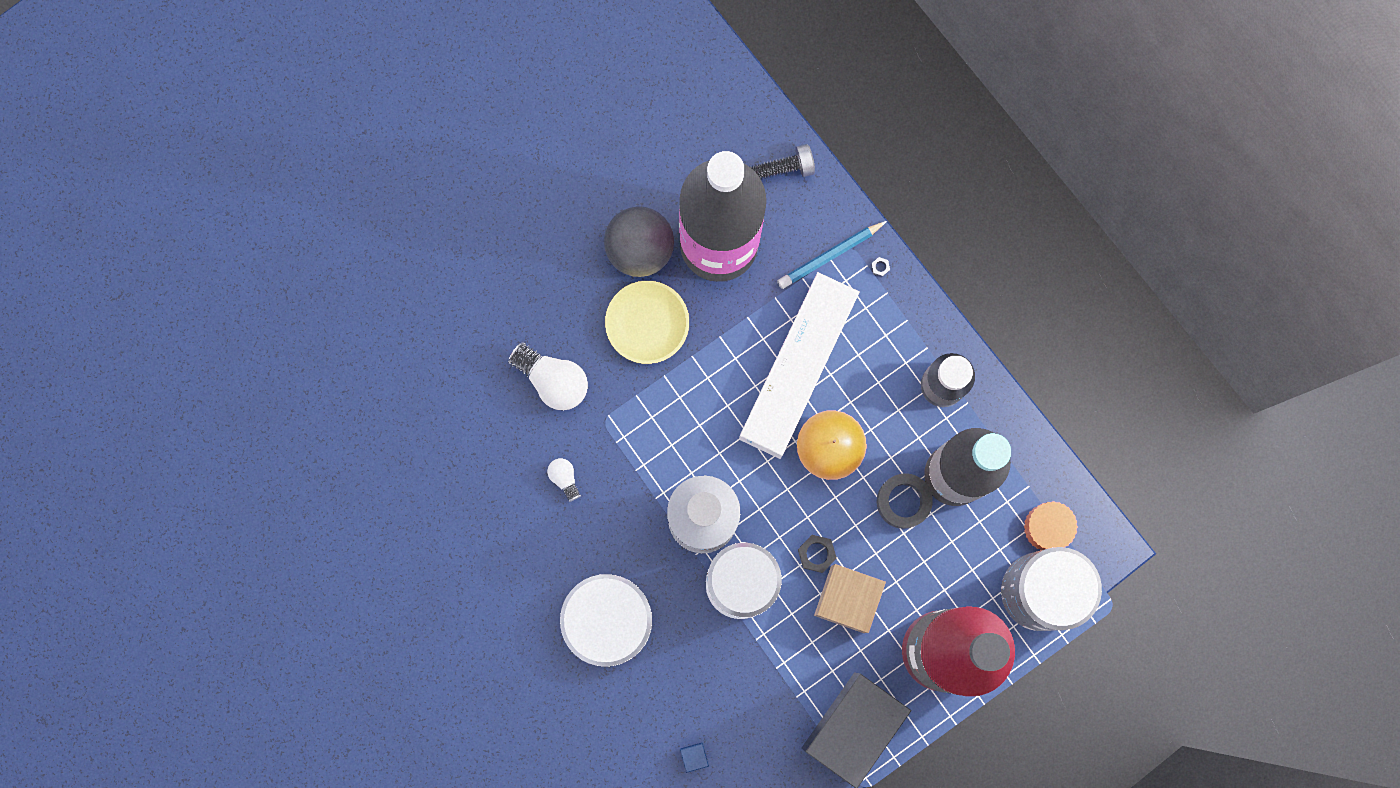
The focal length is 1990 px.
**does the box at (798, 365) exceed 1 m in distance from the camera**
Yes.

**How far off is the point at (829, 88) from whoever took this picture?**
Looking through the camera, the point at (829, 88) is about 2.6 m away.

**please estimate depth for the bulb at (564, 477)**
The bulb at (564, 477) lies at roughly 1.9 m from the camera.

